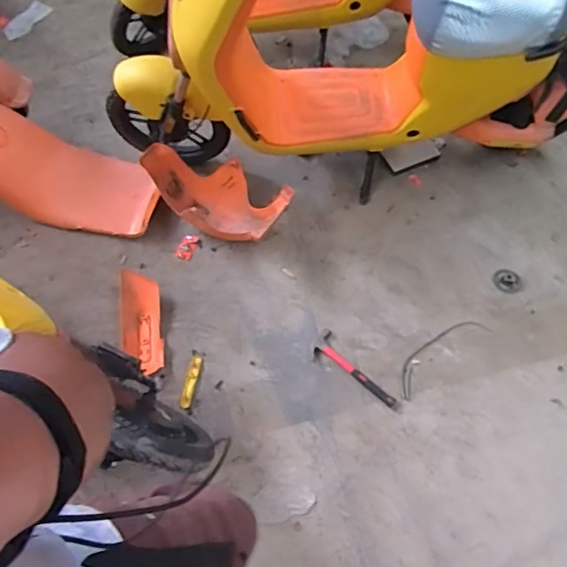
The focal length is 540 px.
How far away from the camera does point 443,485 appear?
1314 mm

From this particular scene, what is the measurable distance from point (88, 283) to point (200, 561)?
1.080 metres

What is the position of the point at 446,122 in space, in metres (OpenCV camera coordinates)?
(0.456, -0.451, 1.497)

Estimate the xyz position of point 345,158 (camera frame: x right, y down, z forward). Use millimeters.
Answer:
(199, -401, 1715)

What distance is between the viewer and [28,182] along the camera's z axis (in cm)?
154.6

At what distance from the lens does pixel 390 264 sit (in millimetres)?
1597

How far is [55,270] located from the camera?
5.199ft

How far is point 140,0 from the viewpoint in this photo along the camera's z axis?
1612 millimetres

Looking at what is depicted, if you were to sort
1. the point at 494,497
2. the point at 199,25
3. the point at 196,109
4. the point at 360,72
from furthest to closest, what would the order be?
the point at 360,72
the point at 196,109
the point at 494,497
the point at 199,25

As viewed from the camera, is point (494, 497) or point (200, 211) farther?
point (200, 211)

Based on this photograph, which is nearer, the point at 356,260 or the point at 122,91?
the point at 122,91

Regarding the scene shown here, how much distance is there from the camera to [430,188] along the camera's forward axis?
1723 mm

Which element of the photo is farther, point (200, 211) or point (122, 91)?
point (200, 211)

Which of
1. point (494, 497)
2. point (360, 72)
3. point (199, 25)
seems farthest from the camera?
point (360, 72)

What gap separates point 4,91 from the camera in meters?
1.468

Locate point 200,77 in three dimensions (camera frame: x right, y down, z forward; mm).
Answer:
(-199, -495, 1288)

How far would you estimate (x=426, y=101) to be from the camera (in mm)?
1426

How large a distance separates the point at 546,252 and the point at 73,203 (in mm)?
1428

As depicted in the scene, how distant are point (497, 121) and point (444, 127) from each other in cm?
15.2

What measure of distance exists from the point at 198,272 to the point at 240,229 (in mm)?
179

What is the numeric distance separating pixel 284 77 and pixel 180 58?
1.354 feet

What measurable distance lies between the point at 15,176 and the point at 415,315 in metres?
1.217

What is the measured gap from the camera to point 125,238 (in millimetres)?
1589
